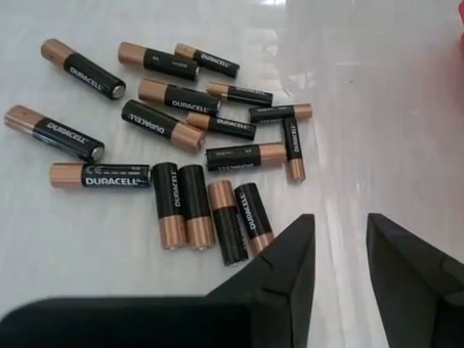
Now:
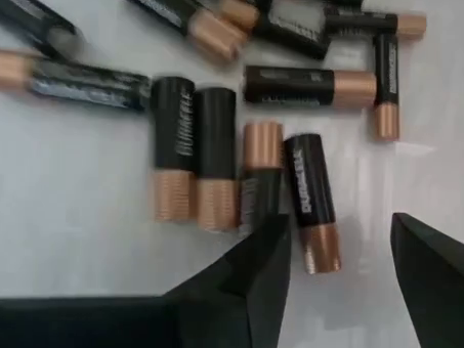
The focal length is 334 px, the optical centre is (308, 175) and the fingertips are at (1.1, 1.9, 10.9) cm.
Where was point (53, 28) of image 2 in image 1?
[93, 147]
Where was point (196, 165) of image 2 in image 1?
[185, 211]
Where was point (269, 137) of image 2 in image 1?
[224, 189]
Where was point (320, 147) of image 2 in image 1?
[256, 190]
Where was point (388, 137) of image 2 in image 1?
[299, 178]
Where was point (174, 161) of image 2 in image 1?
[170, 210]
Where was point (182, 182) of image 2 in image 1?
[177, 222]
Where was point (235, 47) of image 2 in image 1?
[199, 140]
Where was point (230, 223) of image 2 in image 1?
[211, 242]
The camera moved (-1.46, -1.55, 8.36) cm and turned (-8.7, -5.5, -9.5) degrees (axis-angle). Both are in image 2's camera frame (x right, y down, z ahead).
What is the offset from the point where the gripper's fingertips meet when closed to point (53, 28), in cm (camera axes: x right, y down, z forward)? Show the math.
Match in image 1: (93, 147)
Lens distortion: small
Corrected for the turn = (93, 147) rotated by (8.7, 5.5, 9.5) degrees = (141, 66)
Disparity in x = 141 − 53 = 88 px
Pixels from centre = 141 − 308 = -167 px
Depth = (focal length × move right − pixels from centre × move ahead) ÷ disparity = (334 × (-1.46) − (-167) × 8.36) ÷ 88 = (-487.64 − (-1396.12)) ÷ 88 = 908.48 ÷ 88 = 10.3 cm
Right of the camera ≈ -8.0 cm
Down from the camera ≈ -4.7 cm
From the fingertips = (right, down, depth) − fingertips = (-8.0, -4.7, 10.3) − (1.1, 1.9, 10.9) = (-9.1, -6.6, -0.6) cm
Would closing now pinch that exact spot? no
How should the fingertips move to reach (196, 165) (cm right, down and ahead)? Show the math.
Match in image 1: (185, 211)
Lens distortion: small
Corrected for the turn = (185, 211) rotated by (8.7, 5.5, 9.5) degrees = (220, 142)
Disparity in x = 220 − 196 = 24 px
Pixels from centre = 220 − 308 = -88 px
Depth = (focal length × move right − pixels from centre × move ahead) ÷ disparity = (334 × (-1.46) − (-88) × 8.36) ÷ 24 = (-487.64 − (-735.68)) ÷ 24 = 248.04 ÷ 24 = 10.3 cm
Right of the camera = (x − centre x) × depth ÷ focal length = (196 − 308) × 10.3 ÷ 334 = -3.5 cm
Down from the camera = (y − centre y) × depth ÷ focal length = (165 − 175) × 10.3 ÷ 334 = -0.3 cm
From the fingertips = (right, down, depth) − fingertips = (-3.5, -0.3, 10.3) − (1.1, 1.9, 10.9) = (-4.6, -2.2, -0.6) cm
Would closing now pinch that exact spot? no
